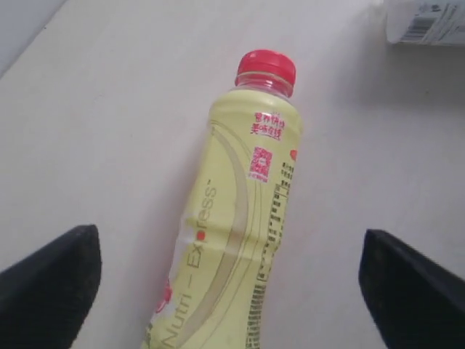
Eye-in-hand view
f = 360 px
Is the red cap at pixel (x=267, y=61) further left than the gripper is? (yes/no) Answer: No.
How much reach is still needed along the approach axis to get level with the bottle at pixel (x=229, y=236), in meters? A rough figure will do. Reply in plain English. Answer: Projected onto the approach axis, the distance from the fingertips to the bottle at pixel (x=229, y=236) comes to 0.06 m.
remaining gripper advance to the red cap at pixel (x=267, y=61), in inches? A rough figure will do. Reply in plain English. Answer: The axial distance from the jaws to the red cap at pixel (x=267, y=61) is 5 in.
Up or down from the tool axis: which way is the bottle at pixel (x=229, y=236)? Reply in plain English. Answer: In the end effector's frame, pointing straight at the bottle at pixel (x=229, y=236) requires the gripper to move down.
